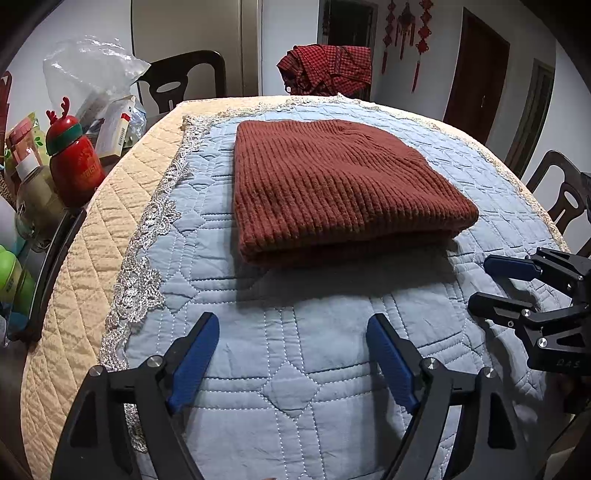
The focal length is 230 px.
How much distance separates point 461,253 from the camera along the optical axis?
15.6 centimetres

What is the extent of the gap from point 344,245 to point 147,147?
0.351 meters

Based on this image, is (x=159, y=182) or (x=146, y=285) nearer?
(x=146, y=285)

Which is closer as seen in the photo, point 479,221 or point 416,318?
point 416,318

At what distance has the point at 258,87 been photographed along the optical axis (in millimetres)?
858

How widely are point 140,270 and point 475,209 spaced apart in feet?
0.805

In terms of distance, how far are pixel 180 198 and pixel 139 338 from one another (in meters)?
0.127

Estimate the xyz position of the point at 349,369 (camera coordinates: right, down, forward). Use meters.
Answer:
(0.029, 0.058, 0.102)

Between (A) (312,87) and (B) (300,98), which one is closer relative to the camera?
(B) (300,98)

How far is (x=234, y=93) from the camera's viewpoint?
833 mm

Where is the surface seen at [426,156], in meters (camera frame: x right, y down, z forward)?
(0.208, -0.152, 0.281)

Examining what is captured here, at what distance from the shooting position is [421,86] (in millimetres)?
1670

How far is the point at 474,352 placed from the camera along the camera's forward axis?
101mm

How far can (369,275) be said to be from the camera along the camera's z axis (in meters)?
0.140

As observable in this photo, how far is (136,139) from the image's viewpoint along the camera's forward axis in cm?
30.8

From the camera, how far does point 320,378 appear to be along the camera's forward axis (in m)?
0.099

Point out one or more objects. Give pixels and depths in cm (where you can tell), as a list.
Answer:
- red reindeer flask (73, 162)
- rust-brown ribbed knit sweater (332, 188): 12.5 cm
- red plaid garment (325, 73): 81.6 cm
- round table (92, 259)
